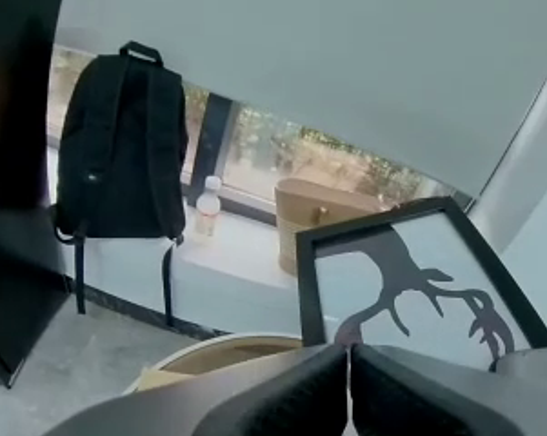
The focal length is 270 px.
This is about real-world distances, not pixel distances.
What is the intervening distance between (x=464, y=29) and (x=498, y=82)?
0.206m

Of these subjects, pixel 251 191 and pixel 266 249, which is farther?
pixel 251 191

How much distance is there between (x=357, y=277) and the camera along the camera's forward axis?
211 millimetres

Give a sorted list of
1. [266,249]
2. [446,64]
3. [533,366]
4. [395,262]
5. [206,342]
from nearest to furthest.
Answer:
[533,366]
[395,262]
[206,342]
[446,64]
[266,249]

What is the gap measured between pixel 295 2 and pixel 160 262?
2.699 feet

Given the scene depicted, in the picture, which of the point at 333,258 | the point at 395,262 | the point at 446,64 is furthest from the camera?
the point at 446,64

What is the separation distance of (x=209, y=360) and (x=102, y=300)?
709mm

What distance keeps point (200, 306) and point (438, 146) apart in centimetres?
93.9

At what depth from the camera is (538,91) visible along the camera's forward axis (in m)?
0.592

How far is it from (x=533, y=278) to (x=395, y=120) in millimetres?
735

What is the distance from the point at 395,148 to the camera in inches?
30.76

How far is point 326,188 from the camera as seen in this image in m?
0.816

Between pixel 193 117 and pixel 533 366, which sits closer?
pixel 533 366

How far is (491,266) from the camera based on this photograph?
0.533ft

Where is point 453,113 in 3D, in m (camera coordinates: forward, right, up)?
(0.695, 0.540, 0.332)

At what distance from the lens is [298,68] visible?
714 millimetres

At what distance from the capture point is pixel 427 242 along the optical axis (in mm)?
204

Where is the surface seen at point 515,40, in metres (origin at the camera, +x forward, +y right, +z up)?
(0.541, 0.704, 0.564)

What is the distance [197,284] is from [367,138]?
27.02 inches

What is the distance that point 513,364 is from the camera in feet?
0.333

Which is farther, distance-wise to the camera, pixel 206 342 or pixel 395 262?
pixel 206 342

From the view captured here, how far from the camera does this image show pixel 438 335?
5.85 inches

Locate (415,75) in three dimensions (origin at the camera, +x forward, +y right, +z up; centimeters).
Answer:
(66.6, 39.0, 42.1)
